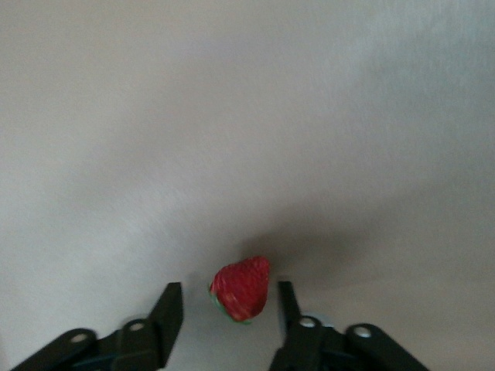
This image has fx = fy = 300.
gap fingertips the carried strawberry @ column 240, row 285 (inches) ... 1.1
